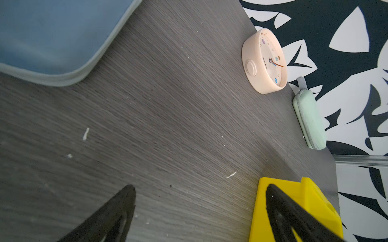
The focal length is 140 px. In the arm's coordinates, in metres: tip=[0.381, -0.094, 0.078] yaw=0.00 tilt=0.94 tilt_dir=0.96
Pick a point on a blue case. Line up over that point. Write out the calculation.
Blue case: at (52, 38)
Where the gripper would land: (158, 183)
Offset right in the image ≈ -0.088 m
Offset up in the image ≈ 0.088 m
Image right, in the arm's axes = (cos(yaw), sin(yaw)) = (cos(0.00), sin(0.00)) = (1.000, 0.000)
Image up, in the arm's axes = (-sin(yaw), cos(yaw)) = (0.000, 1.000)
Move = offset right × image right + offset up × image up = -0.088 × (1.000, 0.000) + 0.088 × (0.000, 1.000) = (-0.088, 0.088) m
Target = tip + move = (0.381, -0.094) + (-0.088, 0.088) = (0.293, -0.006) m
Length of the move = √((-0.088)² + 0.088²) = 0.124 m
Lined up already (within 0.02 m)? 0.124 ≥ 0.02, so no
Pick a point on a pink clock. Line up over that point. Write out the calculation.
Pink clock: at (262, 62)
Where the gripper would land: (158, 183)
Offset right in the image ≈ 0.170 m
Offset up in the image ≈ 0.180 m
Image right, in the arm's axes = (cos(yaw), sin(yaw)) = (cos(0.00), sin(0.00)) = (1.000, 0.000)
Image up, in the arm's axes = (-sin(yaw), cos(yaw)) = (0.000, 1.000)
Move = offset right × image right + offset up × image up = 0.170 × (1.000, 0.000) + 0.180 × (0.000, 1.000) = (0.170, 0.180) m
Target = tip + move = (0.381, -0.094) + (0.170, 0.180) = (0.551, 0.086) m
Length of the move = √(0.170² + 0.180²) = 0.248 m
Lined up already (within 0.02 m)? 0.248 ≥ 0.02, so no
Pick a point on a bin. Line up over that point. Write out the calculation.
Bin: at (310, 188)
Where the gripper would land: (158, 183)
Offset right in the image ≈ 0.198 m
Offset up in the image ≈ -0.019 m
Image right, in the arm's axes = (cos(yaw), sin(yaw)) = (cos(0.00), sin(0.00)) = (1.000, 0.000)
Image up, in the arm's axes = (-sin(yaw), cos(yaw)) = (0.000, 1.000)
Move = offset right × image right + offset up × image up = 0.198 × (1.000, 0.000) + (-0.019) × (0.000, 1.000) = (0.198, -0.019) m
Target = tip + move = (0.381, -0.094) + (0.198, -0.019) = (0.579, -0.113) m
Length of the move = √(0.198² + (-0.019)²) = 0.199 m
Lined up already (within 0.02 m)? 0.199 ≥ 0.02, so no
